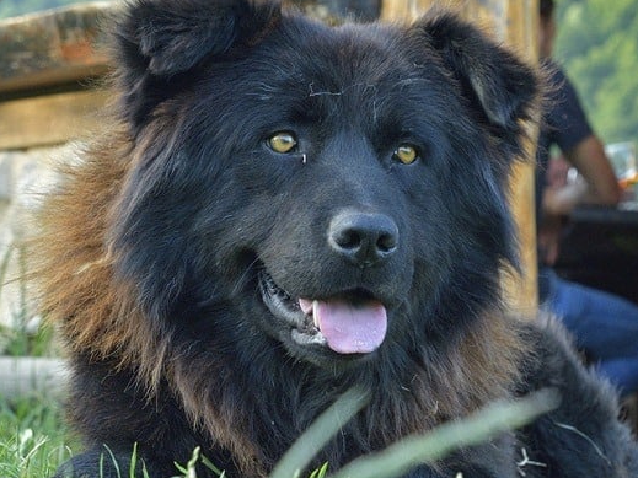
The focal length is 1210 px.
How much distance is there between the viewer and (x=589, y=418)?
3.93 m

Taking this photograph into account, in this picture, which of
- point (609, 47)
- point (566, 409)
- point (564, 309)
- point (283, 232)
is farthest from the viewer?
point (609, 47)

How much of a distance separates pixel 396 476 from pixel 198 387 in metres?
0.54

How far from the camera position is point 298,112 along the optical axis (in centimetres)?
301

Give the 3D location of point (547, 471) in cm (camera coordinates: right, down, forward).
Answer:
(73, 74, 387)

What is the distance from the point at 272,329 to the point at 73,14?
2604 mm

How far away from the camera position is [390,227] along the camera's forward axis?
108 inches

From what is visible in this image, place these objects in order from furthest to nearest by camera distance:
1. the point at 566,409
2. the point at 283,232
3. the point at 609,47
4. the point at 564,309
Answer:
the point at 609,47 → the point at 564,309 → the point at 566,409 → the point at 283,232

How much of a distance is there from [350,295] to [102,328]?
0.69m

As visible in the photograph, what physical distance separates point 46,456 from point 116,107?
0.93 metres

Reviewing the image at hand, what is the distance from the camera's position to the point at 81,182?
337 cm

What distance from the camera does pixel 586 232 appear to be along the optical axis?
612 centimetres

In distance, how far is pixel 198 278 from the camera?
3.02 meters

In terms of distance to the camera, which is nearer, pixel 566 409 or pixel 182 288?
pixel 182 288

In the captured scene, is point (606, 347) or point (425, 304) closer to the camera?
point (425, 304)

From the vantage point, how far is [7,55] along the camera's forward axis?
5367 mm

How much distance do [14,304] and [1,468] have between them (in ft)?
9.10

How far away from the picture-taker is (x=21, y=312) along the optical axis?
4.82 m

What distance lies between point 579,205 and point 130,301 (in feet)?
11.2

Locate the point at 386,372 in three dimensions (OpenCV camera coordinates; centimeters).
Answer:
(17, 35, 313)

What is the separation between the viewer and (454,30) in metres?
3.30

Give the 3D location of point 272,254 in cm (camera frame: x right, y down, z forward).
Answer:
(-11, 4, 287)

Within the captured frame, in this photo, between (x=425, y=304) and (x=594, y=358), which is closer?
(x=425, y=304)
